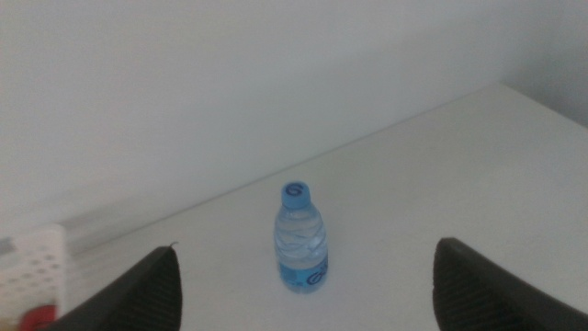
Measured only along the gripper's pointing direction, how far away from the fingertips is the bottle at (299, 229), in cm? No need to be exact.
30
